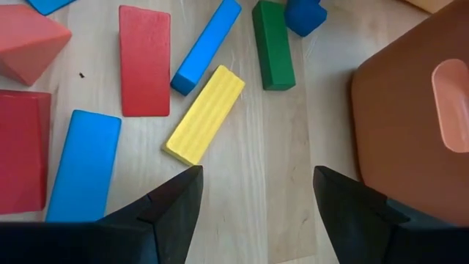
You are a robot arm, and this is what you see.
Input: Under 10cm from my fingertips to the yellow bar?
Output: yes
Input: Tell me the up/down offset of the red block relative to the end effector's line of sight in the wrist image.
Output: up: 4.6cm
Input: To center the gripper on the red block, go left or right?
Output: left
